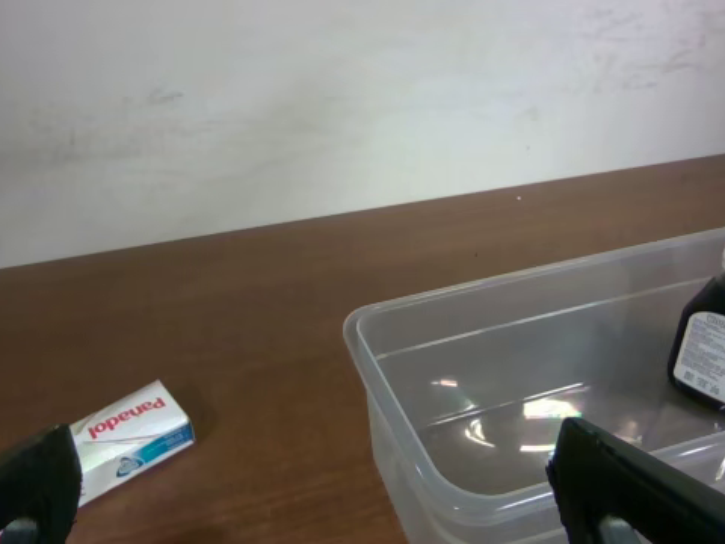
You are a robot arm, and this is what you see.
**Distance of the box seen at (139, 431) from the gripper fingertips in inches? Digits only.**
9.4

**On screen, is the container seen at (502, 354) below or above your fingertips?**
above

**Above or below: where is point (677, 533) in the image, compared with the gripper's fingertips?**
below

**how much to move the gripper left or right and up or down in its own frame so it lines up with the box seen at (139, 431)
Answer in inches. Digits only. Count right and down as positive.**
[-4.3, 5.8]

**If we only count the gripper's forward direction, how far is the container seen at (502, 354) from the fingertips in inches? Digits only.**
7.0

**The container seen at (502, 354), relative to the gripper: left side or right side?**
right

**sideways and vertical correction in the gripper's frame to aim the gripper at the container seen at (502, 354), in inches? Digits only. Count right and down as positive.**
[4.4, 4.1]

